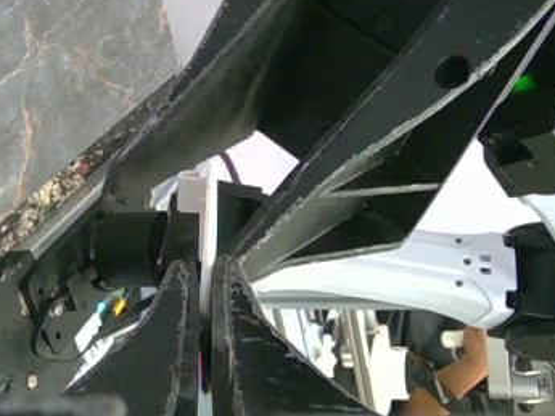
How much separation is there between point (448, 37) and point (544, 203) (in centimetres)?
26.0

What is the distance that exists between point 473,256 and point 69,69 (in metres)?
0.352

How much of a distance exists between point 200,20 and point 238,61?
1.971ft

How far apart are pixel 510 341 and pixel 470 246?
0.248ft

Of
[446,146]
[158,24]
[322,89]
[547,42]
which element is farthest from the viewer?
[158,24]

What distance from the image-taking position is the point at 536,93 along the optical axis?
0.308 metres

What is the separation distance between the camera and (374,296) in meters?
0.532

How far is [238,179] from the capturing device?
82.5 centimetres

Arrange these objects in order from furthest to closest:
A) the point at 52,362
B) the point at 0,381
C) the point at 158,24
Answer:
the point at 158,24 → the point at 52,362 → the point at 0,381

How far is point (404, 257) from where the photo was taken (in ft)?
1.714

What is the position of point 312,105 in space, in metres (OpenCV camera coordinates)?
(0.011, -0.034, 0.231)

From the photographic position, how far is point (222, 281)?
0.129 m

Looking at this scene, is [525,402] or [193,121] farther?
[525,402]

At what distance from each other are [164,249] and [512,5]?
1.269 ft

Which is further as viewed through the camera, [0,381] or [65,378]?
[65,378]

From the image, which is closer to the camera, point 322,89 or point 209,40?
point 209,40

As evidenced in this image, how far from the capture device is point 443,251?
20.84 inches

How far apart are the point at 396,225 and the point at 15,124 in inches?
14.16

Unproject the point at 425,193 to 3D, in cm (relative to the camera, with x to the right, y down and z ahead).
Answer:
(4.4, -0.5, 21.5)

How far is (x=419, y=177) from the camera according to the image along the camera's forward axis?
211 millimetres

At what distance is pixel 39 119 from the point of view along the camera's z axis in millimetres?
516

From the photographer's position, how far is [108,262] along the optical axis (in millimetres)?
551

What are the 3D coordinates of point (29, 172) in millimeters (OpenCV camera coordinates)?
(-186, -27, 505)
